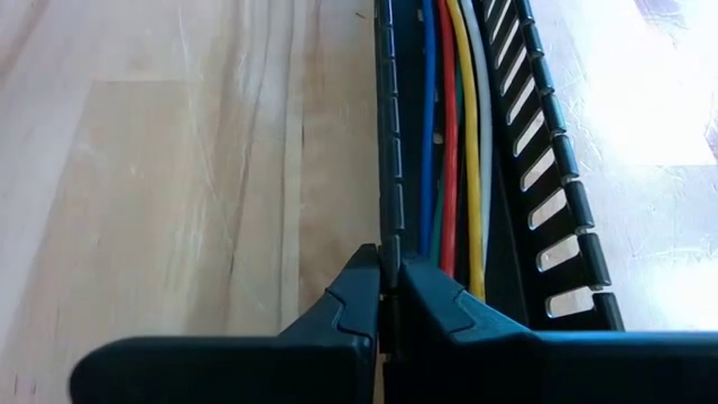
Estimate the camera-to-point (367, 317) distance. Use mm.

63 mm

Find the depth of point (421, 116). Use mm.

158 mm

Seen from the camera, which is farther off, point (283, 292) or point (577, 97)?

Point (577, 97)

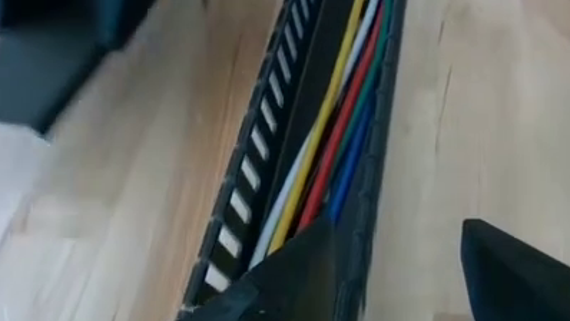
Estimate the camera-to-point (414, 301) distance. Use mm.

176 mm

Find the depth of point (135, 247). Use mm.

211 mm

